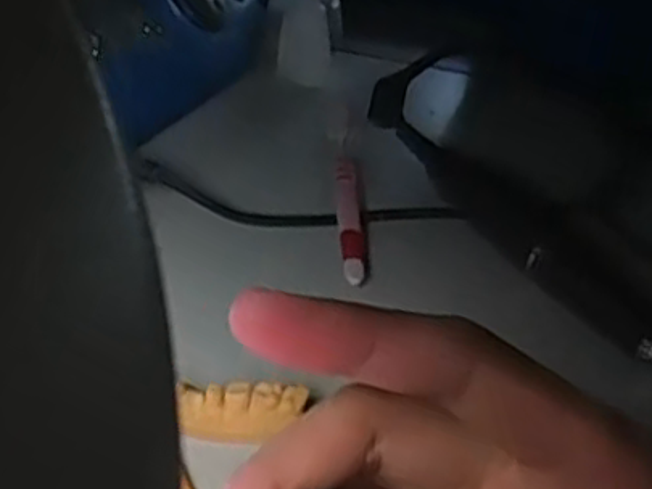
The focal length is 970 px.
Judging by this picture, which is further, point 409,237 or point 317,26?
point 317,26

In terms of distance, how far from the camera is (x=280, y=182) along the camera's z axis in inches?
19.91

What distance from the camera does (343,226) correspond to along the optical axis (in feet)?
1.467

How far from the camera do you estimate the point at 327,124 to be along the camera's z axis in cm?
55.3

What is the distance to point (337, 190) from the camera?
473 mm

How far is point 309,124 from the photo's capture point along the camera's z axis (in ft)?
1.833

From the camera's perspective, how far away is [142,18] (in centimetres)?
52.5

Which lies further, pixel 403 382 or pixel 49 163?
pixel 49 163

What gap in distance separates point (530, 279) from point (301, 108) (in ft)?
0.684

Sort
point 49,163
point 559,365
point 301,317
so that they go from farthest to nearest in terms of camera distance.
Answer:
point 49,163
point 559,365
point 301,317

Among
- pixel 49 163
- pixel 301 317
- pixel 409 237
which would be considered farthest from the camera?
pixel 49 163

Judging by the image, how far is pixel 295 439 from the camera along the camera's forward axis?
21.4 centimetres

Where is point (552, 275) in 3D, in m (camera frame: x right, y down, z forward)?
(0.099, 0.014, 0.421)

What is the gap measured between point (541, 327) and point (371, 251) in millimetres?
86

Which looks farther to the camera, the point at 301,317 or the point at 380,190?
the point at 380,190

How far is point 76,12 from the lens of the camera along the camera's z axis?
0.486 meters

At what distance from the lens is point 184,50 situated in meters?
0.542

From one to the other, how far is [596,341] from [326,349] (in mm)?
230

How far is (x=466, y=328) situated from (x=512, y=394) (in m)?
0.016

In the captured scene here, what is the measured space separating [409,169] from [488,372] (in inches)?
11.82

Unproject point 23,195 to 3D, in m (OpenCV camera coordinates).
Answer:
(-0.158, -0.026, 0.510)

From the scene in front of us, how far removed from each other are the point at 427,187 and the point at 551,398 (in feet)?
0.924

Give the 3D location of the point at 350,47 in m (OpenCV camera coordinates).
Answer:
(0.016, -0.134, 0.652)
